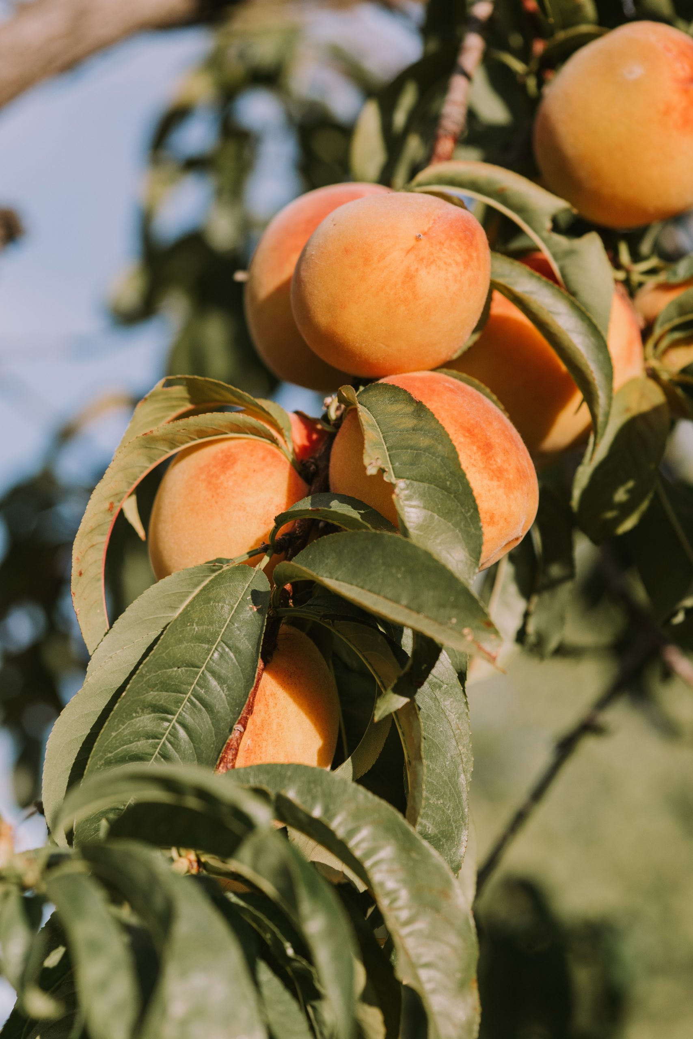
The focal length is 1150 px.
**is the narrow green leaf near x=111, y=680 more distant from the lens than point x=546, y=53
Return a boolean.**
false

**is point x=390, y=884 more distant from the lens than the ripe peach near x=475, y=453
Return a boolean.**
false

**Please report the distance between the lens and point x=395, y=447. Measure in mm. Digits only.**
349

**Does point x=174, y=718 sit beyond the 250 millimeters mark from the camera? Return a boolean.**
true

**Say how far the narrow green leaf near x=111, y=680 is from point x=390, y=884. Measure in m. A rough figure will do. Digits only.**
0.11

